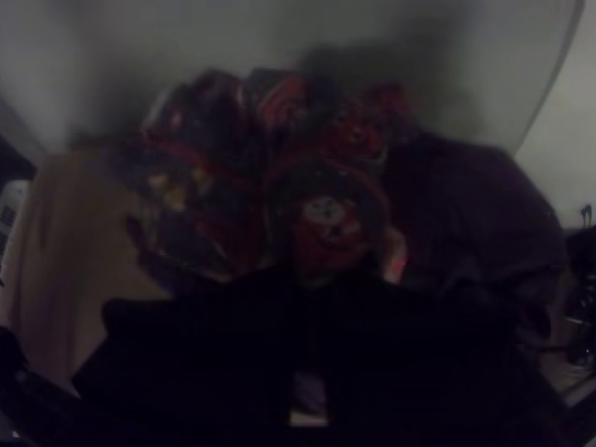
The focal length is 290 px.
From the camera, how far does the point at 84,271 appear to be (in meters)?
0.471

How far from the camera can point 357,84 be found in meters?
0.503

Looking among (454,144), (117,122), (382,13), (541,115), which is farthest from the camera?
(117,122)

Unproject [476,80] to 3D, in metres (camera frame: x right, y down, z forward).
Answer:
(0.347, -0.269, 0.420)

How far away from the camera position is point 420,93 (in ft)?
1.600

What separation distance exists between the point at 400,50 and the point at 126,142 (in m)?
0.647

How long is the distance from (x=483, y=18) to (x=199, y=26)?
1.657 ft

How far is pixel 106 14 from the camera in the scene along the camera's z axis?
35.2cm

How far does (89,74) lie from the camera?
1.663 ft

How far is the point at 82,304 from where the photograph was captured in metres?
0.442

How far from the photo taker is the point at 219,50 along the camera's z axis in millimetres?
459

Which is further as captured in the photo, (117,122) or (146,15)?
(117,122)

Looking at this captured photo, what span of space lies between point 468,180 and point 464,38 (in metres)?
0.382

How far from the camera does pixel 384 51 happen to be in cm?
41.8

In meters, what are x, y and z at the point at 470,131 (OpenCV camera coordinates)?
(0.402, -0.206, 0.549)

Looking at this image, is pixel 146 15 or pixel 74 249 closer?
pixel 146 15

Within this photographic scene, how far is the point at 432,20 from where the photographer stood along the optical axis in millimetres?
334

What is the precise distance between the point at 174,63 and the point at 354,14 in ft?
1.256

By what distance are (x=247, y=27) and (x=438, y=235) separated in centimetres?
46.8

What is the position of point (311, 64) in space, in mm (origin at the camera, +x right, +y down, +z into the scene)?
(23, -297, 473)

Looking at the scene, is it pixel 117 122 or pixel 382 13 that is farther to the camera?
pixel 117 122

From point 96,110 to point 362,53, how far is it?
0.761 metres

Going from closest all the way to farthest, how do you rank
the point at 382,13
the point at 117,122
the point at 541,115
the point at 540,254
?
the point at 540,254
the point at 382,13
the point at 541,115
the point at 117,122
